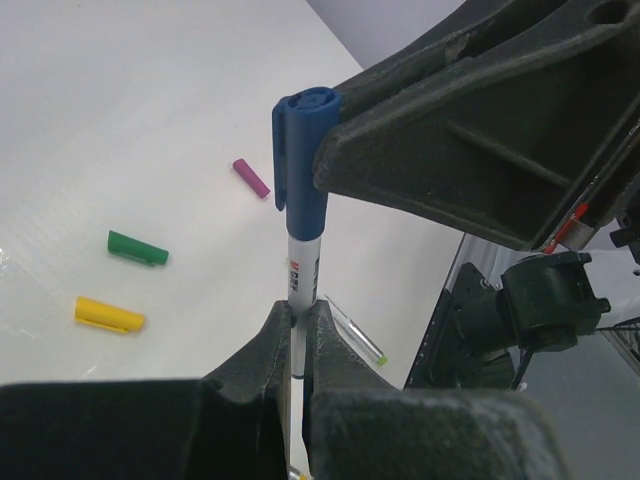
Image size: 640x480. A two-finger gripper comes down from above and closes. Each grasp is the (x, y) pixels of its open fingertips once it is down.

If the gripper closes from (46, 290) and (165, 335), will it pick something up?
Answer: Yes

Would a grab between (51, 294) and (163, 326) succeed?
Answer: Yes

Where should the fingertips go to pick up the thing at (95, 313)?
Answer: [[60, 309], [150, 328]]

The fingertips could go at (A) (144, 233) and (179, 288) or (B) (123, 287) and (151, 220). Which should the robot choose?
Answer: B

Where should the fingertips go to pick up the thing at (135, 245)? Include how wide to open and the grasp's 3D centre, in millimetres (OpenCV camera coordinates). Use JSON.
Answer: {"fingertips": [[130, 273], [142, 231]], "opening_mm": 34, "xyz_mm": [-135, 6, 277]}

